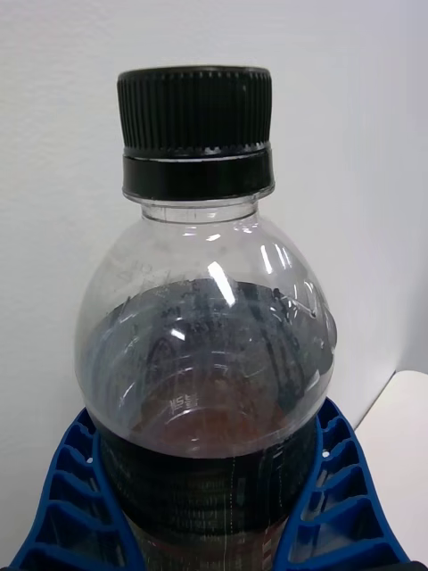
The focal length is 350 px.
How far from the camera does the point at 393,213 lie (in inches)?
17.44

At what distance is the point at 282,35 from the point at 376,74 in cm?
15.5

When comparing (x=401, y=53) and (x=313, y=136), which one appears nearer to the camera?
(x=313, y=136)

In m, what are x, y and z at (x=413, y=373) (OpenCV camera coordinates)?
(0.389, 0.167, 0.674)

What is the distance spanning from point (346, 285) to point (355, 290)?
0.089ft

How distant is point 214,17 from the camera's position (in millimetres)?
194

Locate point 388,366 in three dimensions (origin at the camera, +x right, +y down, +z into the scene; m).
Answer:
(0.303, 0.136, 0.600)

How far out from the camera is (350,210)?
358 mm

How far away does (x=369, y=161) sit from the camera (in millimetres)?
361

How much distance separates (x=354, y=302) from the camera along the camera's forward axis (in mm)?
428

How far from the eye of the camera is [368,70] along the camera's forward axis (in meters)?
0.319

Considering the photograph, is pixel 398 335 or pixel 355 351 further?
pixel 398 335

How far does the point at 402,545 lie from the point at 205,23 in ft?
1.778

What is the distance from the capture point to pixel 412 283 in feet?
1.865

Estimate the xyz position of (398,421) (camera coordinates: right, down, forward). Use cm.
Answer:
(30.6, 22.1, 57.4)

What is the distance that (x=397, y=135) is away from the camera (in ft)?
1.292

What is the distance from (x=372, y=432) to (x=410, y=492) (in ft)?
0.344

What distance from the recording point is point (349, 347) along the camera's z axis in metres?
0.462

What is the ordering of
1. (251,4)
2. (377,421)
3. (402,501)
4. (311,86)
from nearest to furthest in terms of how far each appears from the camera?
(251,4) → (311,86) → (402,501) → (377,421)

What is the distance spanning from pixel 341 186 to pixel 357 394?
0.343m

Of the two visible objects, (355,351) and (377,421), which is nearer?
(355,351)

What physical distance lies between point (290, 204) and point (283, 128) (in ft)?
0.196

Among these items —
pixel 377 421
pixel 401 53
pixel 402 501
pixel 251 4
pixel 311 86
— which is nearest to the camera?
pixel 251 4
